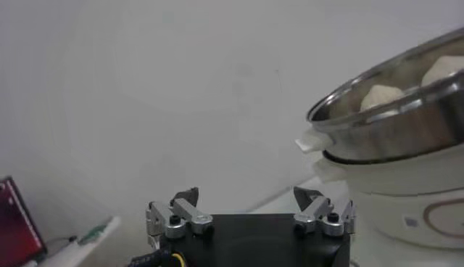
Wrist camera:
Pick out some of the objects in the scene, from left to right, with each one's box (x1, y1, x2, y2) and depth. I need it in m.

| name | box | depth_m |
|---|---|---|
| red screen monitor | [0, 177, 46, 267] | 0.641 |
| green object | [78, 217, 113, 246] | 0.541 |

